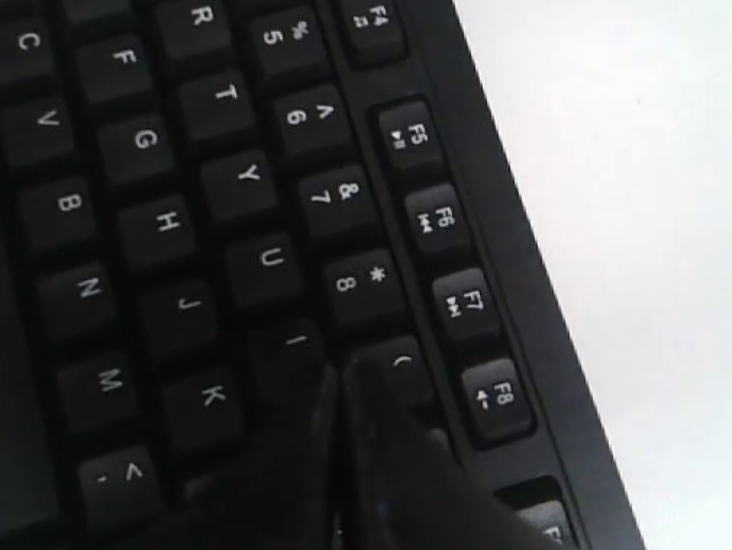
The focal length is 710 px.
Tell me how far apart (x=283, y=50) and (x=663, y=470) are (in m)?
0.128

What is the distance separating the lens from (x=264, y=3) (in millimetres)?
158

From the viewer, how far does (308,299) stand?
0.149 meters

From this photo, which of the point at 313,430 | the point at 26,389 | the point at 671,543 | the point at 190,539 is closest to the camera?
the point at 190,539

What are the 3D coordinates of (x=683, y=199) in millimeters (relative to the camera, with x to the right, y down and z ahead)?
(77, -18, 179)

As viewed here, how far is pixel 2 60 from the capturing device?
0.499ft

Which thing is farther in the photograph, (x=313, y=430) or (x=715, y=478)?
(x=715, y=478)

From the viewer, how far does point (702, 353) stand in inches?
6.87

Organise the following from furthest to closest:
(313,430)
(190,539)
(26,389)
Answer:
(26,389)
(313,430)
(190,539)

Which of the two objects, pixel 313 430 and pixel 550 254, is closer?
pixel 313 430

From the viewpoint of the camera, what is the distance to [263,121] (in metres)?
0.156

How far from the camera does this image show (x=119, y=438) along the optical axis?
0.467 feet

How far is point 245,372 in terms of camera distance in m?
0.146

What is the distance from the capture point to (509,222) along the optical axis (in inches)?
6.09

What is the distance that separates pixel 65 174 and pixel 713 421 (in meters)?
0.157

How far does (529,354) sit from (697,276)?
5.5 centimetres

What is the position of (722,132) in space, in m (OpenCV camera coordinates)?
(0.088, -0.035, 0.182)

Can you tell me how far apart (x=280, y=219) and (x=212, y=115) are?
27 millimetres

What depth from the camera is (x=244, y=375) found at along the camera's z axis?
146 mm

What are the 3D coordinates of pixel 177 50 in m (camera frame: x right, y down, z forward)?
(-0.041, -0.049, 0.154)

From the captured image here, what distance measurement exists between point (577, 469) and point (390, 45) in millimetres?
97

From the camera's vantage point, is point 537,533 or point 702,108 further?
point 702,108
